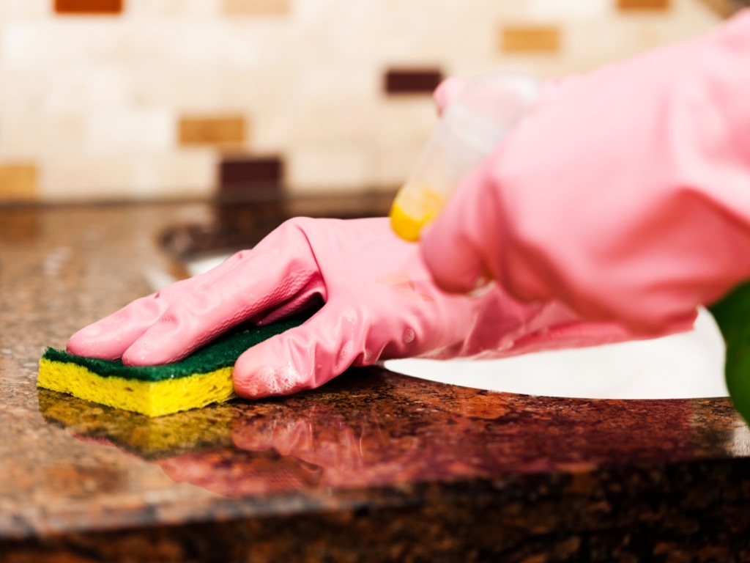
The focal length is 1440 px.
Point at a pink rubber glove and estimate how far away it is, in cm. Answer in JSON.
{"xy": [344, 324], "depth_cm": 63.5}
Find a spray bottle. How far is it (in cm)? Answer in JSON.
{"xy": [460, 146], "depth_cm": 53.7}
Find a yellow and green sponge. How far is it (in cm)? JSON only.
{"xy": [158, 380], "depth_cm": 58.7}
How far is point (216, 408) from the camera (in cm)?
60.9
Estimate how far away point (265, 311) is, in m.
0.672
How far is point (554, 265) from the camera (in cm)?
48.3
